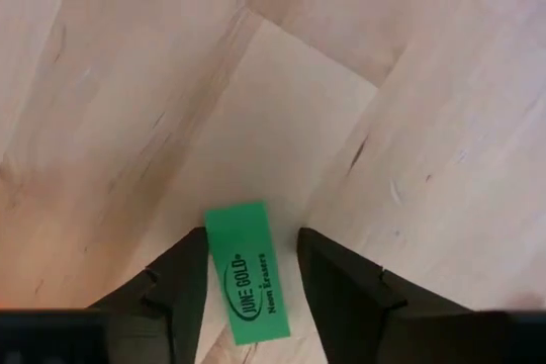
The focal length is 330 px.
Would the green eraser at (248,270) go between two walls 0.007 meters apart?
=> Nope.
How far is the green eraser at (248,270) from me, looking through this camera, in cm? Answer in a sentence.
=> The camera is separated from the green eraser at (248,270) by 9.9 centimeters.
